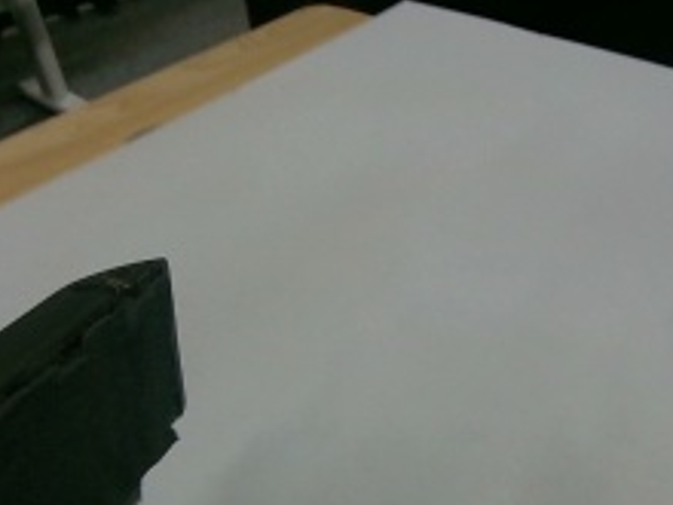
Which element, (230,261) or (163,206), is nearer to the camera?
(230,261)

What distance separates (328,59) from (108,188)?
0.190 meters

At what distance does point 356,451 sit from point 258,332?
0.232ft

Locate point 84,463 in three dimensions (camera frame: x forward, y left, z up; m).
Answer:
(0.075, 0.026, -0.023)

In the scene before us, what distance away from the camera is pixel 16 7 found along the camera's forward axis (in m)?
1.515

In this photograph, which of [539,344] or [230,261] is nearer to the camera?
[539,344]

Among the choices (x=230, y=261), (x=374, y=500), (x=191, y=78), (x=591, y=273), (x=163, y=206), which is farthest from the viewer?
(x=191, y=78)

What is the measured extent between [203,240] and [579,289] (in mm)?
175

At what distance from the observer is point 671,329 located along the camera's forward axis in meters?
0.260

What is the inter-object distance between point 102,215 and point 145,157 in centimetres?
5.3

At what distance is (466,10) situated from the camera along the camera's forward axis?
95.3cm

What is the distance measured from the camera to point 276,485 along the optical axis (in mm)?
221

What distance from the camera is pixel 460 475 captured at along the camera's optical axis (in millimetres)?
217

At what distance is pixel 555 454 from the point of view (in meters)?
0.220

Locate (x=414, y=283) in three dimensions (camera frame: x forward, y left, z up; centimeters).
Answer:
(29.3, -3.5, -1.4)

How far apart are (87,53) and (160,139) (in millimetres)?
1660

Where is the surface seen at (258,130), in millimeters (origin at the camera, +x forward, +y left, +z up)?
(403, 44, 72)

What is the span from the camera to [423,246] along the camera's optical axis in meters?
0.311

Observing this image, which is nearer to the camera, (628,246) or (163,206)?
(628,246)

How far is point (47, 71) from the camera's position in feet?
5.290

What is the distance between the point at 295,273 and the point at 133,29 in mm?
1920

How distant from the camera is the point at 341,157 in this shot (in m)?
0.375

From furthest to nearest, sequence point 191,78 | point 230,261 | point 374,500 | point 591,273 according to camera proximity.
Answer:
point 191,78 → point 230,261 → point 591,273 → point 374,500
